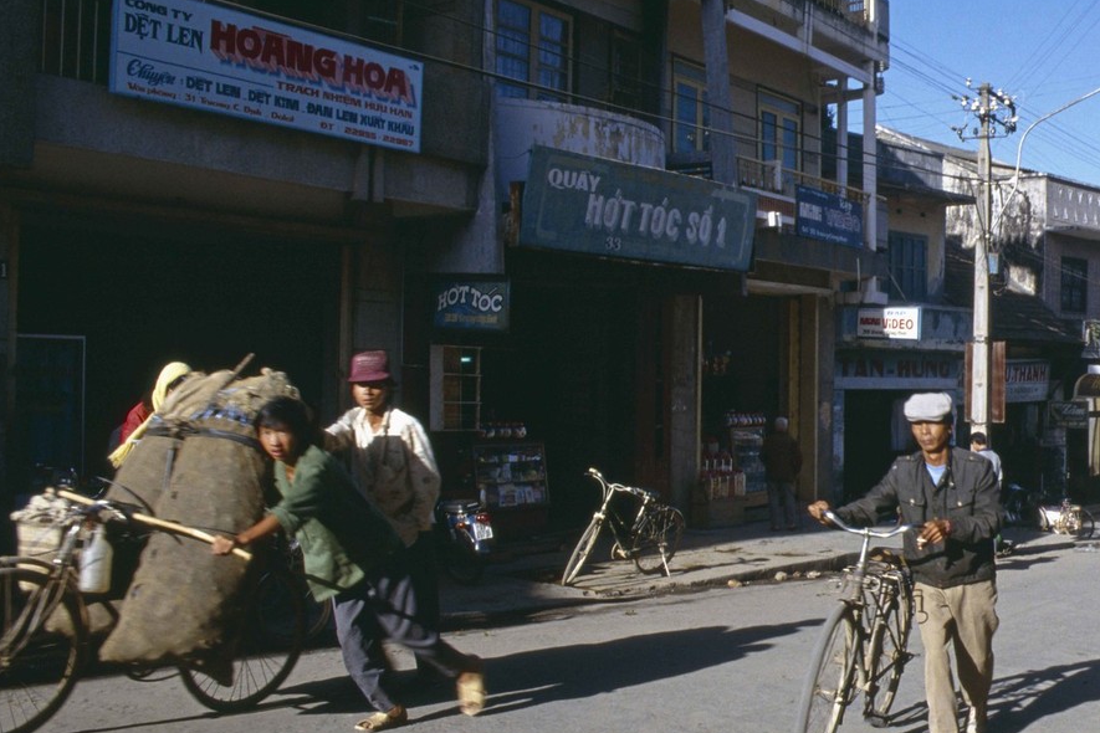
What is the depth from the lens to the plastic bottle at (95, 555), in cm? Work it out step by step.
Edges: (98, 524), (93, 594)
Physical size across the line of sight ≈ 31.9 cm
Size in pixels = √((98 - 93)² + (594 - 524)²) = 70 px
Focal length ≈ 1270 px
Distance = focal length · physical size / size in pixels = 1270 · 31.9 / 70 = 578.8 cm
